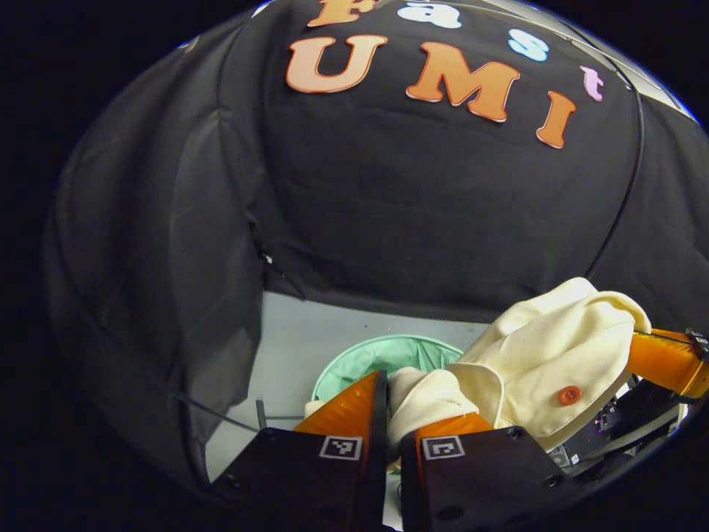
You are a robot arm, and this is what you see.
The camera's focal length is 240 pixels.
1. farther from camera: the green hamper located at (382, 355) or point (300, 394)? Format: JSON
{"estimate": "point (300, 394)"}
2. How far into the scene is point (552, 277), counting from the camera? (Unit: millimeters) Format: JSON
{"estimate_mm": 714}
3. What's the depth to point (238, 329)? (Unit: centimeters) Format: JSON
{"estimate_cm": 80.4}
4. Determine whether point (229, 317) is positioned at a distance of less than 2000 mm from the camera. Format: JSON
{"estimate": true}
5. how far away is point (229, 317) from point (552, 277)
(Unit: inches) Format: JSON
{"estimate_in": 50.1}
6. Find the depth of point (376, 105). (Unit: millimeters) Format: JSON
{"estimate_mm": 527}
